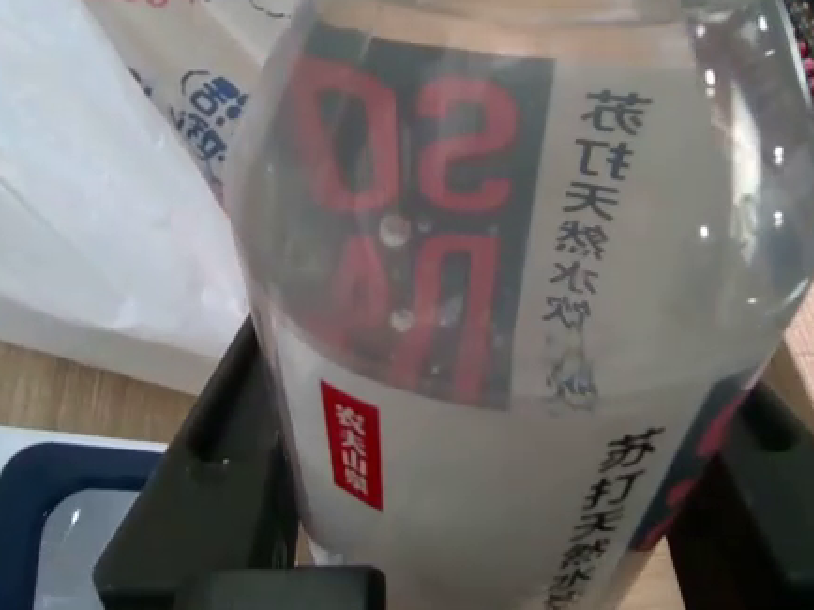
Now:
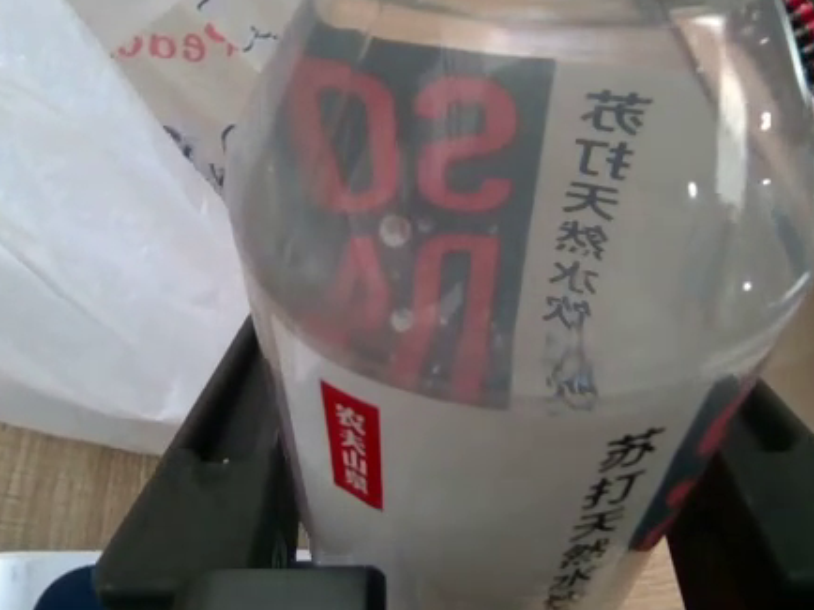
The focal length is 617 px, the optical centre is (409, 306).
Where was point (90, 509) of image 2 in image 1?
[47, 412]
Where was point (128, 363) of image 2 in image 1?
[88, 275]
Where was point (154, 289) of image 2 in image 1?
[114, 212]
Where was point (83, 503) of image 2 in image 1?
[40, 407]
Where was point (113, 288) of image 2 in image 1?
[77, 207]
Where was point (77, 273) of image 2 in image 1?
[46, 191]
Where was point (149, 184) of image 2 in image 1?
[113, 117]
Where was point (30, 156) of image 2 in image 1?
[6, 83]
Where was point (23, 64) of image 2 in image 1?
out of view
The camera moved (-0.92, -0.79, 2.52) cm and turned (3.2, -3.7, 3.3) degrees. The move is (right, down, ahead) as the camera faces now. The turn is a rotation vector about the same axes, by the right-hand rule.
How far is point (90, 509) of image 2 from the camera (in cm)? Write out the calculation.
Same point in image 1: (47, 412)
Lens distortion: small
Without the rotation = (47, 412) rotated by (-3.2, 3.7, -3.3) degrees = (102, 463)
Shift in y = 463 - 509 = -46 px
Pixels from centre = 463 - 306 = 157 px
Depth = (focal length · move down - pixels from centre · move ahead) / shift = (617 · (-0.79) - 157 · 2.52) / (-46) = (-487.43 - 395.64) / (-46) = -883.07 / (-46) = 19.2 cm
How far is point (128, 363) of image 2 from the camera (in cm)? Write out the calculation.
Same point in image 1: (88, 275)
Lens distortion: small
Without the rotation = (88, 275) rotated by (-3.2, 3.7, -3.3) degrees = (137, 327)
Shift in y = 327 - 363 = -36 px
Pixels from centre = 327 - 306 = 21 px
Depth = (focal length · move down - pixels from centre · move ahead) / shift = (617 · (-0.79) - 21 · 2.52) / (-36) = (-487.43 - 52.92) / (-36) = -540.35 / (-36) = 15.0 cm
